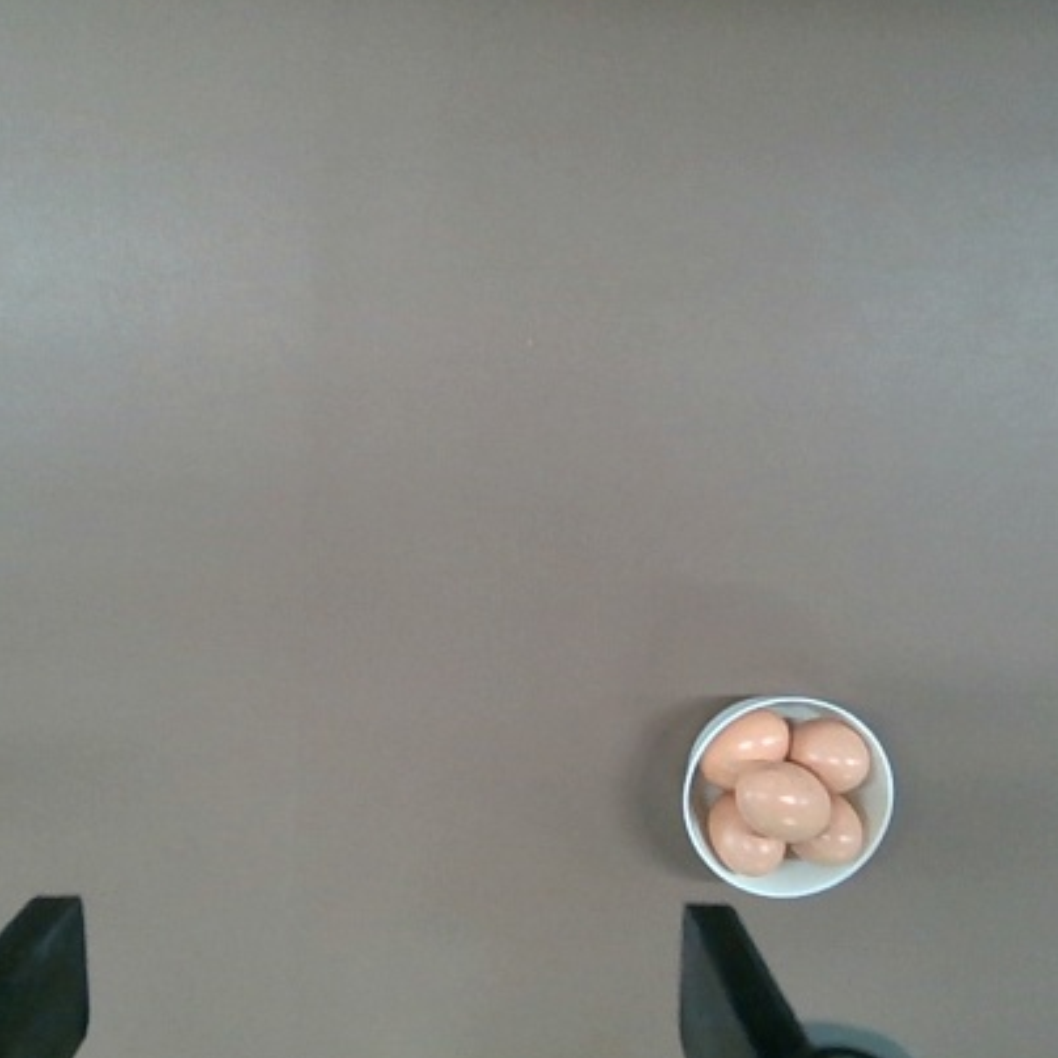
For the log: distance between the bowl @ (800, 878) and the egg @ (781, 794)?
A. 0.117 meters
B. 0.043 meters
C. 0.026 meters
D. 0.070 meters
Answer: D
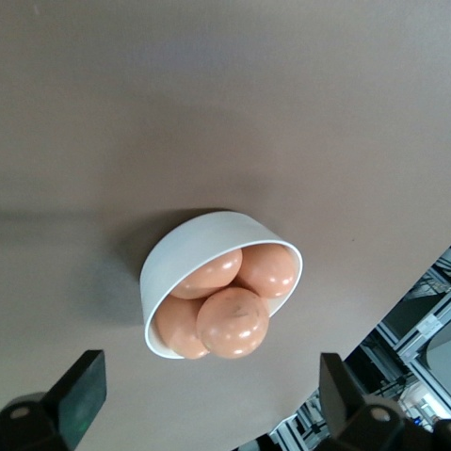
For the log: distance between the bowl @ (209, 235) and the egg @ (232, 325)?
A. 0.113 meters
B. 0.055 meters
C. 0.027 meters
Answer: B
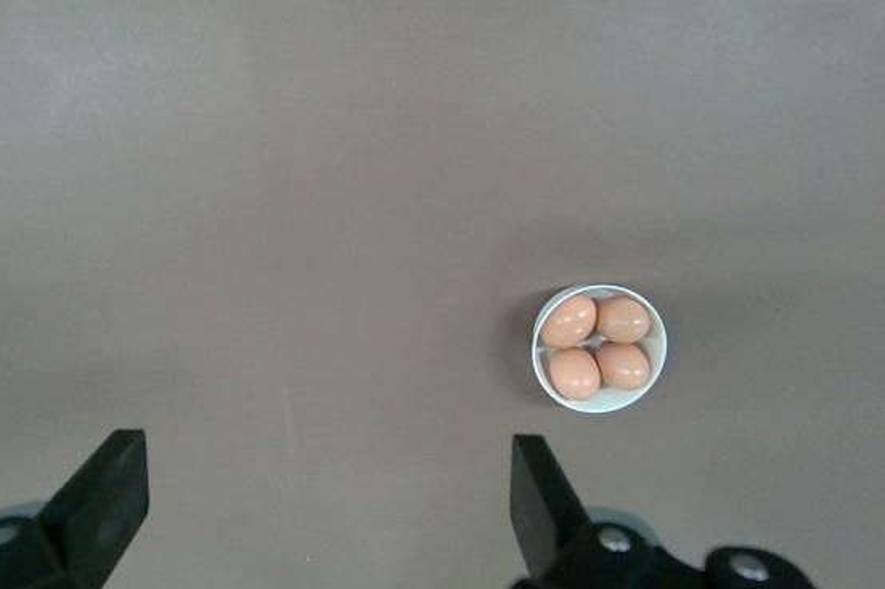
For the log: distance between the bowl @ (612, 398) and the egg @ (569, 323)?
A. 0.321 meters
B. 0.046 meters
C. 0.088 meters
D. 0.168 meters
Answer: C
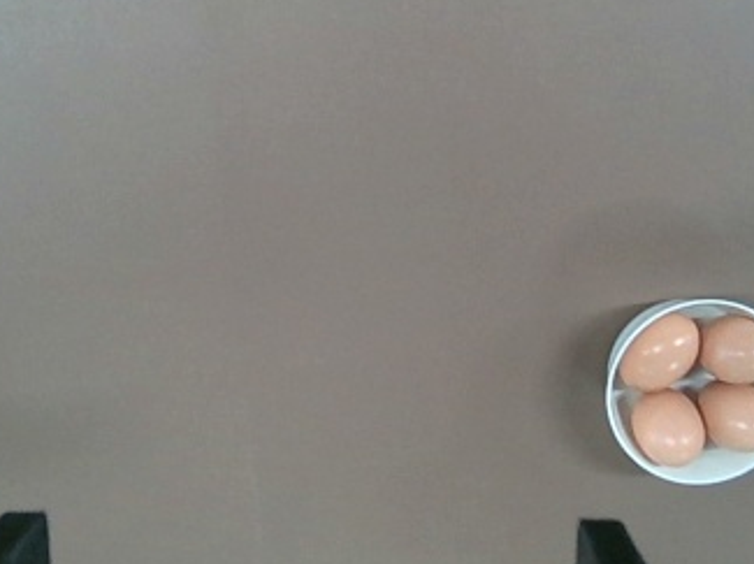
For the log: distance between the bowl @ (722, 463) and the egg @ (660, 356)?
A. 0.165 meters
B. 0.024 meters
C. 0.086 meters
D. 0.045 meters
Answer: C
